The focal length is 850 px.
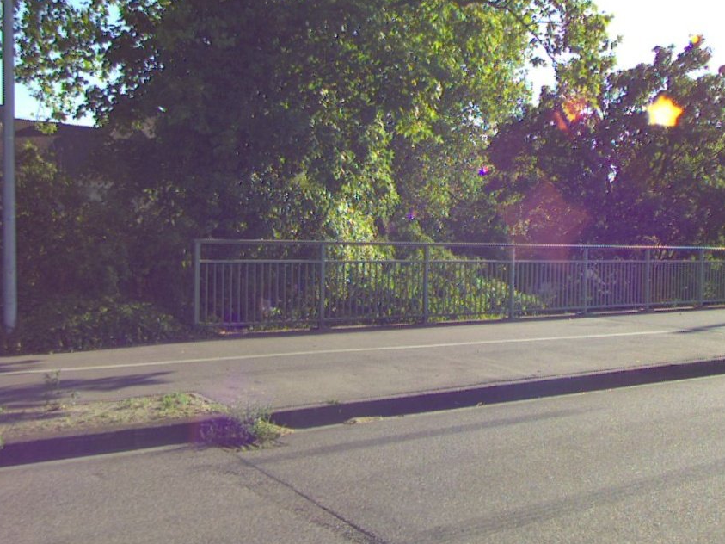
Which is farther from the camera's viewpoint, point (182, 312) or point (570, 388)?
point (182, 312)

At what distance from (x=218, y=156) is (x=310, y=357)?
4004 mm

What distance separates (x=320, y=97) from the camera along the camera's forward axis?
13584mm

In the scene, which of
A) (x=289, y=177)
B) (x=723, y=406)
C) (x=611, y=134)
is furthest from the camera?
(x=611, y=134)

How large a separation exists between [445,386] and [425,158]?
98.0ft

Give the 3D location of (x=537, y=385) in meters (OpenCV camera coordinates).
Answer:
(1.87, 1.17, 9.28)

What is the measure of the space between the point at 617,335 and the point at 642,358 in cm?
218

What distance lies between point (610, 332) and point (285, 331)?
4.93 meters

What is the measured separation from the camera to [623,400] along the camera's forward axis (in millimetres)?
8766

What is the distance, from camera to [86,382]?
8.20 m

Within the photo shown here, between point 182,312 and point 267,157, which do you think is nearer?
point 182,312

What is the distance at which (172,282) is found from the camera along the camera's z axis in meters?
12.2

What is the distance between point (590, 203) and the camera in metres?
29.4

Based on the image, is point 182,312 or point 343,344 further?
point 182,312

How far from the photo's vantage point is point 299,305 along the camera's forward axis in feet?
43.7

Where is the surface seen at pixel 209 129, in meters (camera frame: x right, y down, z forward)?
(-2.24, -2.01, 12.37)

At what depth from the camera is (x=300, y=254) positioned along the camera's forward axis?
47.0 ft

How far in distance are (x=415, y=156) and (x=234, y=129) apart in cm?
2463

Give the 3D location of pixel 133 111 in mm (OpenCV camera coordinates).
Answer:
(-3698, -2494, 13577)

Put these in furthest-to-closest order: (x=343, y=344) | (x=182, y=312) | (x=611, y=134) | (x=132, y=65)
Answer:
(x=611, y=134)
(x=132, y=65)
(x=182, y=312)
(x=343, y=344)

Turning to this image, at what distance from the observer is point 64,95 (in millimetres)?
15341

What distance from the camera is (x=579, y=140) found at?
31.1m

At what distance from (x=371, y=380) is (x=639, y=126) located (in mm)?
27784
